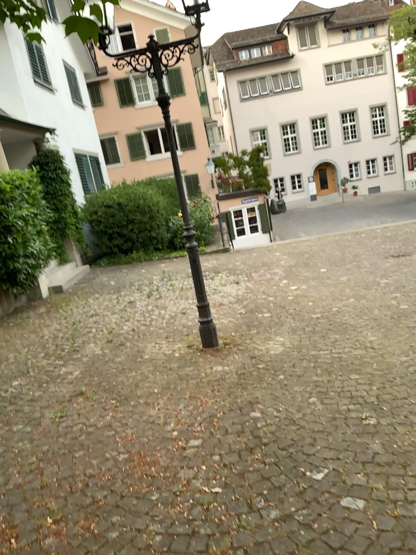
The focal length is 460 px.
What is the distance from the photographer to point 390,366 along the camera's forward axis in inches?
148

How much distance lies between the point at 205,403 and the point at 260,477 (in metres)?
1.10

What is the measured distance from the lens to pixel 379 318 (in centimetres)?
500

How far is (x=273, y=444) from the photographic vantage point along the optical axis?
281 cm

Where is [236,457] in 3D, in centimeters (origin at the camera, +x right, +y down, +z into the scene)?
(16, 107, 274)

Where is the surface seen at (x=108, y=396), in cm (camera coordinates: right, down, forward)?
(-87, 105, 403)

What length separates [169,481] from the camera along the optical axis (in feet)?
8.59

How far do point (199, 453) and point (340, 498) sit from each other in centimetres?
94

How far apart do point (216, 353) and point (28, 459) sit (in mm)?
2081

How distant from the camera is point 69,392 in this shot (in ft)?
14.0

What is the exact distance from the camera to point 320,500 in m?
2.23

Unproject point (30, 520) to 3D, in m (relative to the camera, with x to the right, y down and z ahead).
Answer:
(-0.96, 1.31, 2.49)

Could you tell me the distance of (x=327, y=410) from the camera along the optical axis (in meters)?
3.14

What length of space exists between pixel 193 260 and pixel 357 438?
7.99ft

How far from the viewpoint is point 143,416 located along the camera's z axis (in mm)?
3518

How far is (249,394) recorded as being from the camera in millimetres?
3598

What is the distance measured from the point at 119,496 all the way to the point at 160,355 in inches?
94.5
